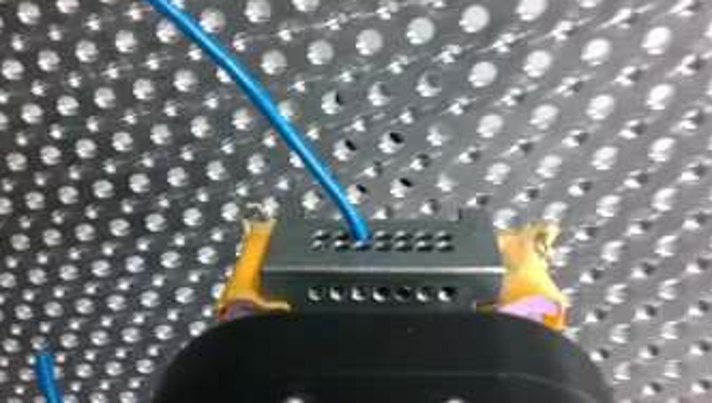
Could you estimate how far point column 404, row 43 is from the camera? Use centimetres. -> 24.4 centimetres
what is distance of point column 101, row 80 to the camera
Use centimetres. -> 28.1 centimetres
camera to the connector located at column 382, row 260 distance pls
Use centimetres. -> 10.9 centimetres
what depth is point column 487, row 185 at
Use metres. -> 0.258 metres
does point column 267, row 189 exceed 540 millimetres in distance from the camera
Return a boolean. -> false
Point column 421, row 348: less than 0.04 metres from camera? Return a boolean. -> false
